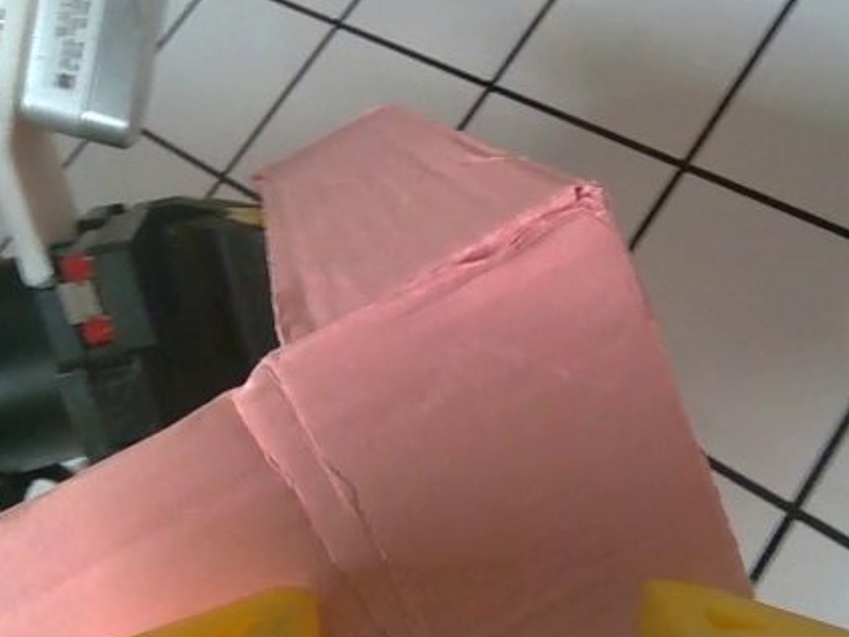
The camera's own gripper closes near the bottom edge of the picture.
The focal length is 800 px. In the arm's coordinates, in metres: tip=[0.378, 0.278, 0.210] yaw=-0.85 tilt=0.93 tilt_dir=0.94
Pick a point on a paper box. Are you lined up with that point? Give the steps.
Paper box: at (478, 426)
Spot straight below the gripper: (483, 629)
Error right in the image ≈ 0.004 m
Error up in the image ≈ 0.020 m
Image right, in the arm's axes = (cos(yaw), sin(yaw)) = (cos(-0.85), sin(-0.85)) = (0.660, -0.751)
Image up, in the arm's axes = (-sin(yaw), cos(yaw)) = (0.751, 0.660)
Move = error right × image right + error up × image up = 0.004 × (0.660, -0.751) + 0.020 × (0.751, 0.660) = (0.018, 0.010) m
Target = tip + move = (0.378, 0.278) + (0.018, 0.010) = (0.396, 0.288) m
Distance to move = √(0.018² + 0.010²) = 0.021 m
Lined up (within 0.02 m)? 0.021 ≥ 0.02, so no
